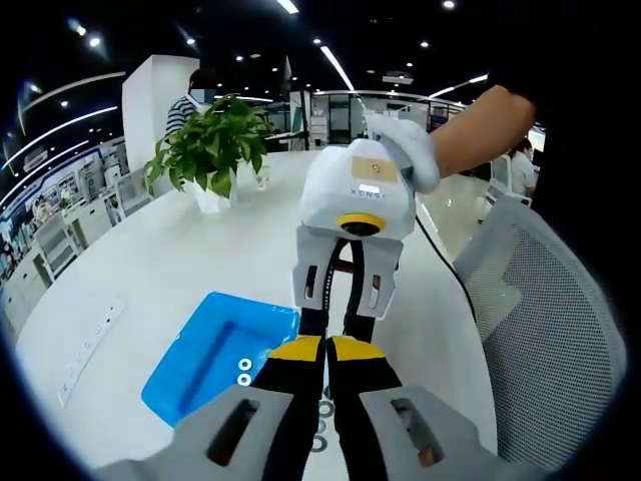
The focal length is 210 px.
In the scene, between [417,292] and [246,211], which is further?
[246,211]

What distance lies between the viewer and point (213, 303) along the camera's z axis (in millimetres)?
227

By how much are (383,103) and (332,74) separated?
1762mm

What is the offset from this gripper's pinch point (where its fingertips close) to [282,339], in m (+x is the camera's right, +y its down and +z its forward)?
(-0.054, 0.058, 0.115)

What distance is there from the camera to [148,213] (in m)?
0.648

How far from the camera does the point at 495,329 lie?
22.0cm

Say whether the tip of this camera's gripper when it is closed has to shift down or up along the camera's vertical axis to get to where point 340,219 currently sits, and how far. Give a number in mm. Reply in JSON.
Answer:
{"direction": "up", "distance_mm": 70}

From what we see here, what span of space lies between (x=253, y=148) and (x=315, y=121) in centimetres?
615.1

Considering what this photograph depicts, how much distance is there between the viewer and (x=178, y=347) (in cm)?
16.5

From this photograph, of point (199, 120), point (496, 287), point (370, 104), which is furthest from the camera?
point (370, 104)

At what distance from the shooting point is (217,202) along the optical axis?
57.3cm

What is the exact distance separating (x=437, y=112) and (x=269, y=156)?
224.62 inches

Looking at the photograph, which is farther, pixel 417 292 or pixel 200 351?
pixel 417 292

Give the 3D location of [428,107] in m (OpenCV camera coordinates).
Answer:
(2.951, -3.830, 4.656)

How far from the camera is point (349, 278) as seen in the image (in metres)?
0.330

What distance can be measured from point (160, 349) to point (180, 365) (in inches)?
3.15

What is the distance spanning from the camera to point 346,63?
3620 millimetres

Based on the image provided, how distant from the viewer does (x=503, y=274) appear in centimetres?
24.5

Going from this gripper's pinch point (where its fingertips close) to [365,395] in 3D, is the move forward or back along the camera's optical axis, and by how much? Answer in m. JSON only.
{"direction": "back", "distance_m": 0.062}

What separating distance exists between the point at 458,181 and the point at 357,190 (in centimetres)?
493.6

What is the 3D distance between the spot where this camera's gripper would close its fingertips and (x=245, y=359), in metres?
0.150

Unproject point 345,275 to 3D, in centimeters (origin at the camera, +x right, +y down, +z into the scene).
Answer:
(3.2, 5.4, 33.8)

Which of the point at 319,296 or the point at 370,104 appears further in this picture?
the point at 370,104

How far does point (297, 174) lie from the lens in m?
0.904

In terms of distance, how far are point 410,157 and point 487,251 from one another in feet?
0.972

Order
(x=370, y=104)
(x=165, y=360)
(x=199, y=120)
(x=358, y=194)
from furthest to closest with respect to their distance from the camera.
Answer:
(x=370, y=104) → (x=199, y=120) → (x=165, y=360) → (x=358, y=194)

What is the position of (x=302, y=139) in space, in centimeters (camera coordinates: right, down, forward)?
(-21.5, -98.7, 188.4)
